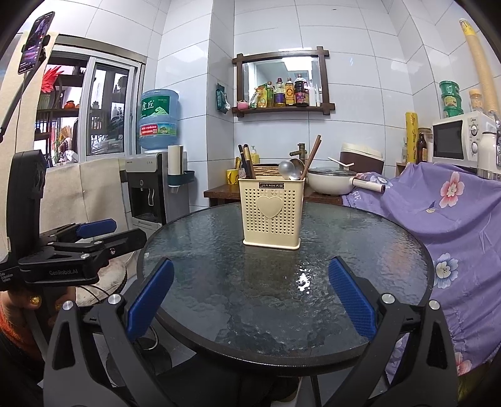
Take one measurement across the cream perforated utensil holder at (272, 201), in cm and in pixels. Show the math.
True size ≈ 13.4 cm
Opposite edges: (241, 209), (301, 214)
Size in the image = √((301 - 241)² + (214 - 209)²) = 60 px
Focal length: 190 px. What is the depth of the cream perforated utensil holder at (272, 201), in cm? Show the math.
Depth = focal length × true size / size in the image = 190 × 13.4 / 60 = 42.4 cm
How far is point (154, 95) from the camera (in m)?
0.937
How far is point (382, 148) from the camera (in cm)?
113.3
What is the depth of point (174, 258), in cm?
39.3
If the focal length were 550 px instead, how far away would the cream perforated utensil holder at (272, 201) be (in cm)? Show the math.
Depth = focal length × true size / size in the image = 550 × 13.4 / 60 = 122.8 cm
